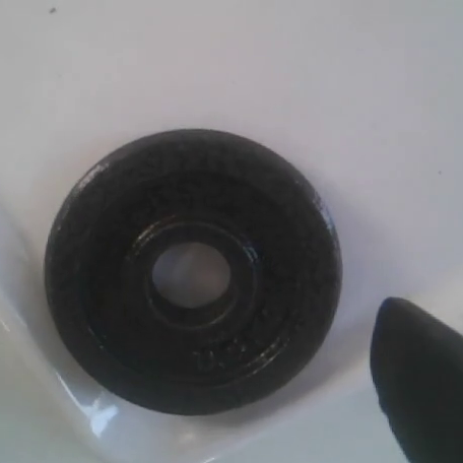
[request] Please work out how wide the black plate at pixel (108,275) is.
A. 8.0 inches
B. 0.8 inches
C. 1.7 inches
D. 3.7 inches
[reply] D. 3.7 inches
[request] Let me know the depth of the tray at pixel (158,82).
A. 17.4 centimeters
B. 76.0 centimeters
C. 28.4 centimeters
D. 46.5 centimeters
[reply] A. 17.4 centimeters
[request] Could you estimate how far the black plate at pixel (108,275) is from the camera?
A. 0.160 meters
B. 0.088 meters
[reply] A. 0.160 meters
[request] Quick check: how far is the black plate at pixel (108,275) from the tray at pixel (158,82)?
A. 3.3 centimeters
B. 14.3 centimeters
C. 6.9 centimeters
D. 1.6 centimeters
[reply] C. 6.9 centimeters
